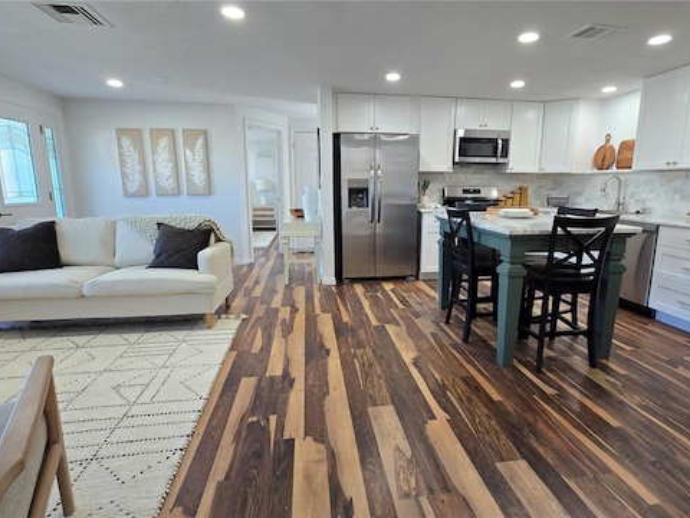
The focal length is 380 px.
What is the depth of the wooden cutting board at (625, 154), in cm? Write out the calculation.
Edges: (627, 139), (623, 169)
Real span ≈ 34.9 cm
Span in pixels = √((627 − 623)² + (169 − 139)²) = 30 px
Depth = focal length × real span / span in pixels = 380 × 34.9 / 30 = 442.1 cm
